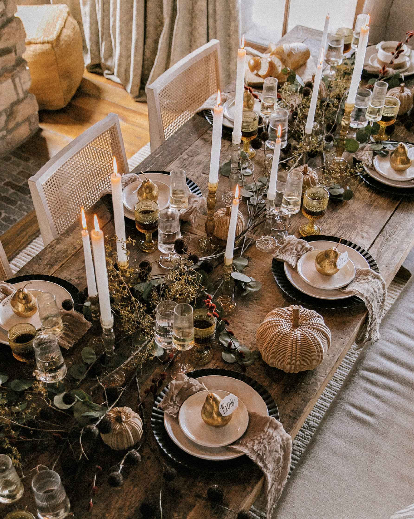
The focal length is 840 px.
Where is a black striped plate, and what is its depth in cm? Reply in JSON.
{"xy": [188, 458], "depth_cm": 210.6}
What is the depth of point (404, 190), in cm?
298.4
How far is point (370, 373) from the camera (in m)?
2.848
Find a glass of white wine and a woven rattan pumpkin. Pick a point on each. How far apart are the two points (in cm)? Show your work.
Glass of white wine: pixel (183, 336), depth ≈ 218.4 cm
Woven rattan pumpkin: pixel (293, 339), depth ≈ 227.3 cm
Difference across the image ≈ 29.7 cm
Depth difference = 227.3 - 218.4 = 8.9 cm
Total distance = √(difference across the image² + depth difference²) = √(29.7² + 8.9²) = 31.0 cm
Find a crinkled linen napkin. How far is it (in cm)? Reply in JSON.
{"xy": [250, 443], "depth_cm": 210.9}
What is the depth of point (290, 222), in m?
2.874
